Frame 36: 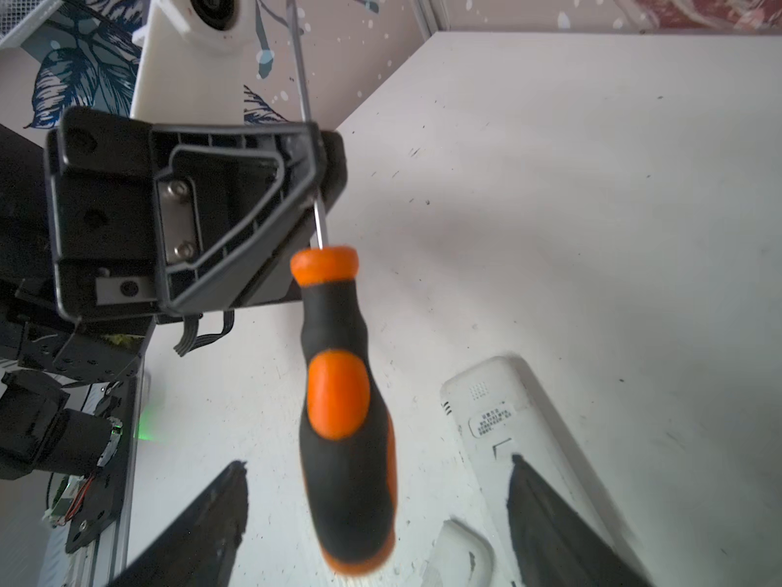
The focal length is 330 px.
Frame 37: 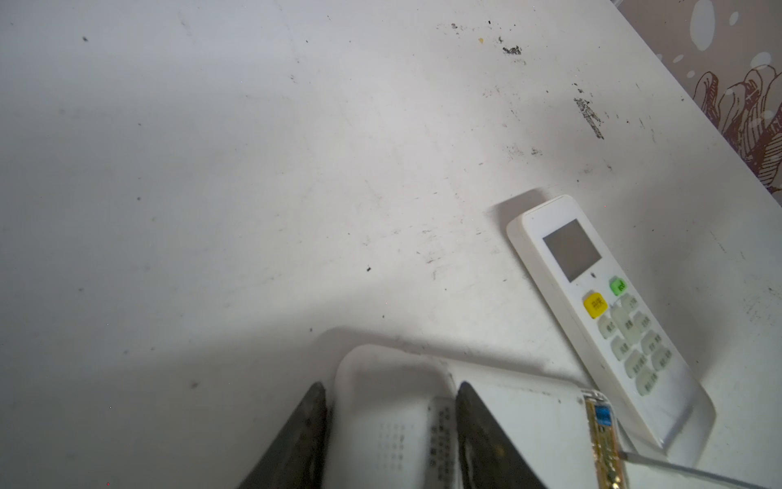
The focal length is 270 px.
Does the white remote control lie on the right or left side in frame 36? Right
